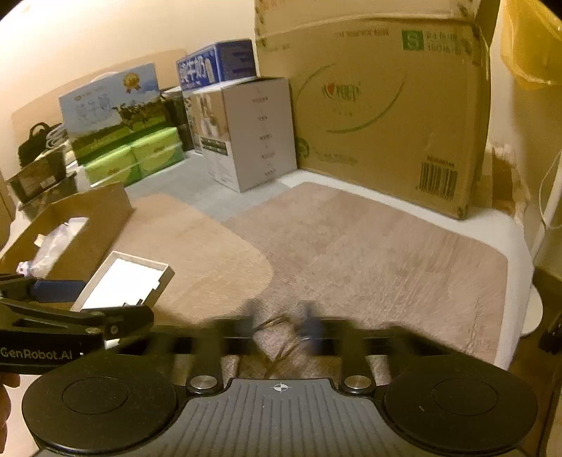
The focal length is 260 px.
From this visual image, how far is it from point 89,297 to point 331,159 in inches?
15.74

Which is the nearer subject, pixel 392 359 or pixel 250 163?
pixel 392 359

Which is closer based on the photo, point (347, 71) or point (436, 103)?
point (436, 103)

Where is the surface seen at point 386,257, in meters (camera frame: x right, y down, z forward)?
(0.118, 0.015, 0.274)

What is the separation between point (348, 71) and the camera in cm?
30.8

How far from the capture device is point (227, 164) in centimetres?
42.0

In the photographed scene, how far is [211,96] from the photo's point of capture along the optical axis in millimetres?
354

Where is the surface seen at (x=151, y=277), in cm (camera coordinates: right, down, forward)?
(-9.1, 2.4, 16.9)

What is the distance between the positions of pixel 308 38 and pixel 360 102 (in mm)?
137

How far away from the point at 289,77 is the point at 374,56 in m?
0.169

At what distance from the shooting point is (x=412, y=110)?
0.277 metres

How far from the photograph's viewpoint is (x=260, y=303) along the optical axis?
0.245 metres

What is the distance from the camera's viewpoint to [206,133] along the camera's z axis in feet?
1.394

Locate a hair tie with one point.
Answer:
(281, 333)

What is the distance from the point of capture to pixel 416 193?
13.39 inches

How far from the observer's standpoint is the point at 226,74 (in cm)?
43.8

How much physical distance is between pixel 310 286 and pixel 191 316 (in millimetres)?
120

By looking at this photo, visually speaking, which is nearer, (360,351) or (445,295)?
(360,351)
